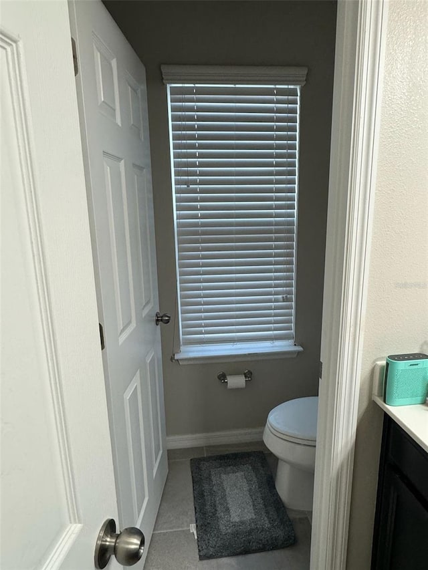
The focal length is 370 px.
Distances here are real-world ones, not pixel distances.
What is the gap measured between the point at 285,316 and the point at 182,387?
29.8 inches

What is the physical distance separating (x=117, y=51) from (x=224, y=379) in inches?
67.5

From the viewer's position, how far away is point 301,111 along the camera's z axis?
199 cm

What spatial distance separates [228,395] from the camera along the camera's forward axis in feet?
7.51

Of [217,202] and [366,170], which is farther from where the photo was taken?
[217,202]

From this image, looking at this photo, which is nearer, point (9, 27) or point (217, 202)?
point (9, 27)

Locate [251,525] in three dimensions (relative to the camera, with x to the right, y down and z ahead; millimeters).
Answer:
(176, 1122, 1724)

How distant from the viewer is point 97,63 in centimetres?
105

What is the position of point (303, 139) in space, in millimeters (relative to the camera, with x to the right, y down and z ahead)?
(493, -795, 2025)

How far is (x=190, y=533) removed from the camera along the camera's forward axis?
1707 mm

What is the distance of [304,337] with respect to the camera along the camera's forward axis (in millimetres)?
2266

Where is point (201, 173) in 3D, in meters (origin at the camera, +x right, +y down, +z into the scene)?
(-0.07, -0.61, 2.00)

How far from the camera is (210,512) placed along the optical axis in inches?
71.0

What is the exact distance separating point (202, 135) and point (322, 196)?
2.46 ft

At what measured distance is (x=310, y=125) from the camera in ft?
6.60

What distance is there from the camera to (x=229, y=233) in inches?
82.0

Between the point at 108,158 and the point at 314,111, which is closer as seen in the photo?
the point at 108,158

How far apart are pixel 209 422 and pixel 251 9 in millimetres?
2299

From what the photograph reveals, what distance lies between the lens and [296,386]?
2.33m

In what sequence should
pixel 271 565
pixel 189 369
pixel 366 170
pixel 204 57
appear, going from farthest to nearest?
1. pixel 189 369
2. pixel 204 57
3. pixel 271 565
4. pixel 366 170

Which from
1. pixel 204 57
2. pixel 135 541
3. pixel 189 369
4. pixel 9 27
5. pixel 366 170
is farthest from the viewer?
pixel 189 369

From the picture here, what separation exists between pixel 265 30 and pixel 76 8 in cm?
131

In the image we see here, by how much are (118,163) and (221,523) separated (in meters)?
1.65
